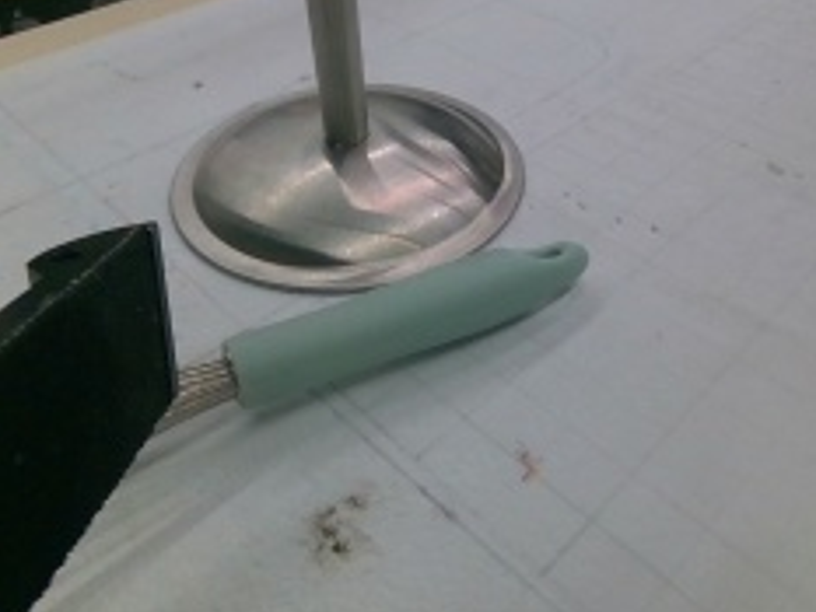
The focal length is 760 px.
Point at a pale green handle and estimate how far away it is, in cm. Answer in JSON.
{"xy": [478, 292], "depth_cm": 24.3}
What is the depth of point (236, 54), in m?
0.419
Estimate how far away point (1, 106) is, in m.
0.373
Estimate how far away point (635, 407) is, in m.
0.229
